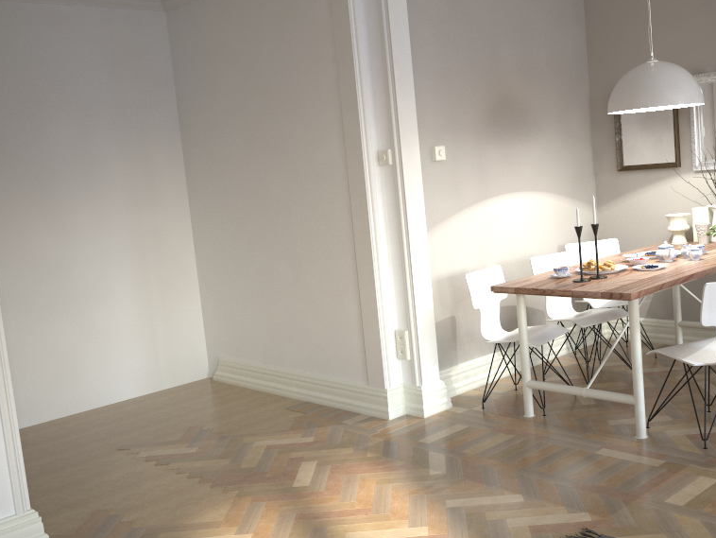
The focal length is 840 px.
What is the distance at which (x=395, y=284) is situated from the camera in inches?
190

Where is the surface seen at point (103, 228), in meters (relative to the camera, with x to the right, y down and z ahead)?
(-1.72, -0.28, 5.78)

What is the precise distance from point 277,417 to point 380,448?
98 cm

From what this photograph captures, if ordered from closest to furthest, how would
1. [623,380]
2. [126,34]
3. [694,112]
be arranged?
[623,380] → [694,112] → [126,34]

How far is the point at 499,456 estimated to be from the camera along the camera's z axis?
13.2 feet

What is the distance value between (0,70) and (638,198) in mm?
4328

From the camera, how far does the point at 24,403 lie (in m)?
5.47

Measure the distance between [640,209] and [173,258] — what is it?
11.1 ft

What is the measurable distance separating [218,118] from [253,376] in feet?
5.83

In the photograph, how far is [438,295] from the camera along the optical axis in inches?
200

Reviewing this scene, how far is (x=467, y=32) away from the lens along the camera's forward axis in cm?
520

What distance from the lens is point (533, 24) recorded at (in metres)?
5.63

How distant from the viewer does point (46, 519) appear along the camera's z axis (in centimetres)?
387

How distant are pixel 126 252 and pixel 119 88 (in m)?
1.13

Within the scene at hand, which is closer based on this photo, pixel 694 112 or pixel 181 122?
pixel 694 112

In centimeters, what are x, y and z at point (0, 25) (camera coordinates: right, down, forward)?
(-221, -151, 532)

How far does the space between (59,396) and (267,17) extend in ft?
9.18

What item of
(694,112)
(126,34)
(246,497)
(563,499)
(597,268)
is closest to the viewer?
(563,499)

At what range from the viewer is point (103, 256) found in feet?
19.0

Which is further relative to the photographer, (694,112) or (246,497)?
(694,112)

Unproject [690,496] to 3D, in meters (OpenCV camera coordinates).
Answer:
(1.34, 0.92, 3.33)

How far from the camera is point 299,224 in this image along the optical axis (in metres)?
5.22

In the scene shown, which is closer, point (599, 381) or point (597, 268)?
point (597, 268)
